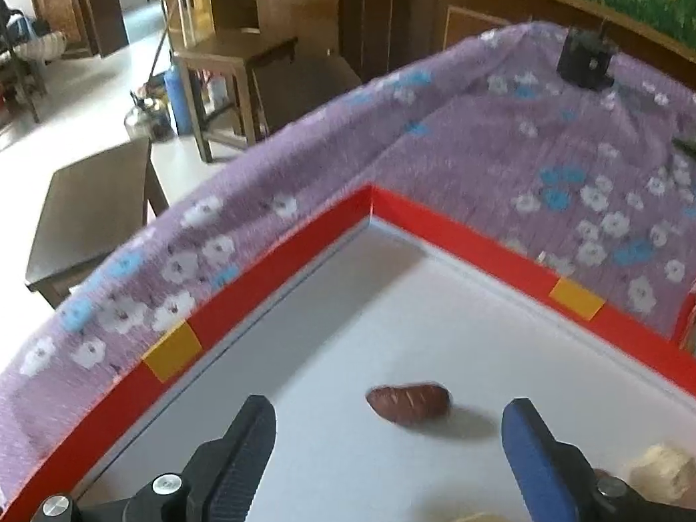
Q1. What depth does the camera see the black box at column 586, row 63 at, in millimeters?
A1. 373

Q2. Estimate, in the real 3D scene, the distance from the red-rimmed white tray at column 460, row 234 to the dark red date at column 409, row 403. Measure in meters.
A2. 0.09

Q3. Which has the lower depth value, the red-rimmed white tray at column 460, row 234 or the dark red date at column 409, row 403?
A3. dark red date

